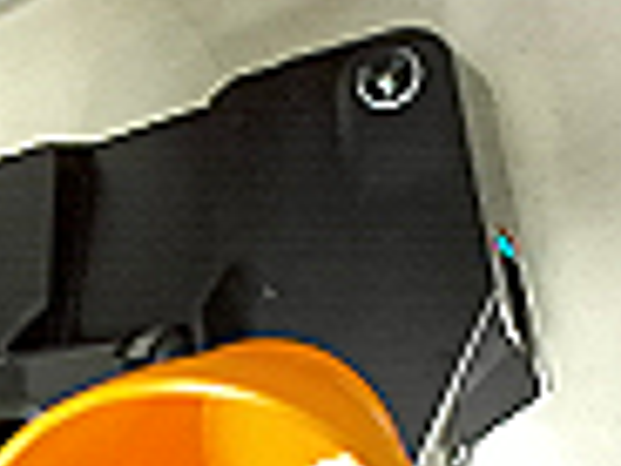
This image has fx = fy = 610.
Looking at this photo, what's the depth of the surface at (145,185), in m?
0.640m
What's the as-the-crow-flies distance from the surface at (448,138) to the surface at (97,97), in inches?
28.4in
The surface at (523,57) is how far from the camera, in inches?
30.5in
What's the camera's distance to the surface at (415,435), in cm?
42.4cm
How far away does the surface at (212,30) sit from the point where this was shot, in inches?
37.8in
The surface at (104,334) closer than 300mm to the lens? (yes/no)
no
